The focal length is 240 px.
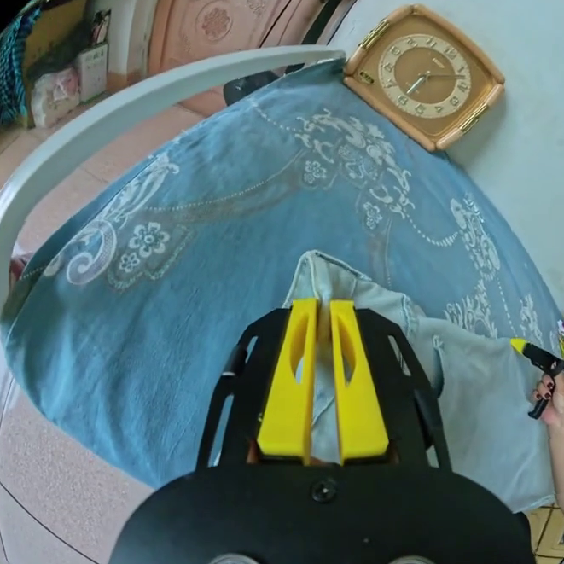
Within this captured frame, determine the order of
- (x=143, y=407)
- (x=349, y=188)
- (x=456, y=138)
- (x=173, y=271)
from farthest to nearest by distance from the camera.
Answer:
1. (x=456, y=138)
2. (x=349, y=188)
3. (x=173, y=271)
4. (x=143, y=407)

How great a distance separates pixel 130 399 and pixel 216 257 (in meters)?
0.189

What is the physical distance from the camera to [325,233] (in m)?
0.369

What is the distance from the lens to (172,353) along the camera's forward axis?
9.41 inches

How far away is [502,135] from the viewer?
578 mm

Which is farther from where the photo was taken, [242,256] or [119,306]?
[242,256]

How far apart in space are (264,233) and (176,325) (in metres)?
0.167

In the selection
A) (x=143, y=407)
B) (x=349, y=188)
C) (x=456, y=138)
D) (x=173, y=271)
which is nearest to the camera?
(x=143, y=407)

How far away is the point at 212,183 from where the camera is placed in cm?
33.1

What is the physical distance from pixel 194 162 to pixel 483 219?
36.68 inches

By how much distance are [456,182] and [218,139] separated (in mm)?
814

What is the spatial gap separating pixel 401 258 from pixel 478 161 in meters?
0.809

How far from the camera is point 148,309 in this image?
24.6 centimetres

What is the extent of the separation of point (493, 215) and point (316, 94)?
33.41 inches

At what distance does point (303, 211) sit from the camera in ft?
1.217

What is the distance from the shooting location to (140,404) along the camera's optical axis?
206 millimetres

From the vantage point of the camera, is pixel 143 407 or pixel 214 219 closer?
pixel 143 407

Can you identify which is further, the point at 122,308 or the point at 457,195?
the point at 457,195

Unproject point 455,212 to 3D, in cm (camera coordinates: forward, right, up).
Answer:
(59.0, 51.4, 22.8)

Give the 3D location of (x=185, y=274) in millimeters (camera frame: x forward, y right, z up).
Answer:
(275, -114, 11)

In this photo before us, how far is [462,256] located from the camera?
0.511 m

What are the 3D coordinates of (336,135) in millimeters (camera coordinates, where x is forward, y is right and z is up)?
(493, 112, 343)

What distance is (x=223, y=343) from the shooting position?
261 mm
